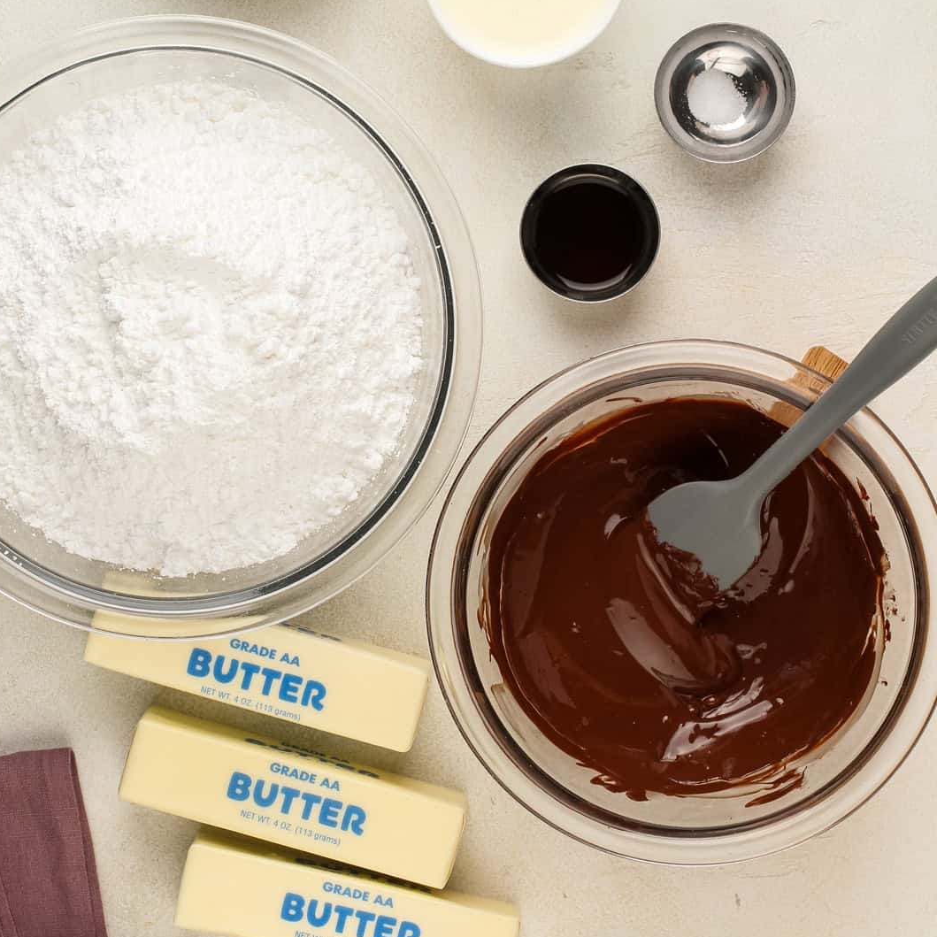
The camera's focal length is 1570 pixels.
(1) What is the true length of the yellow butter at <280, 675>, not its size in pixels in cm? Just the number.
Solution: 11.9
(2) Edge to edge, how wide is the yellow butter at <280, 675> in cm? Just the number.
Solution: 3.1
(3) From this photo, how wide is the stick of butter at <295, 797> in cm? Just the number.
Solution: 3.4
(4) Is the width of the melted chocolate at <660, 616> above 26 centimeters? (yes/no)
Solution: No
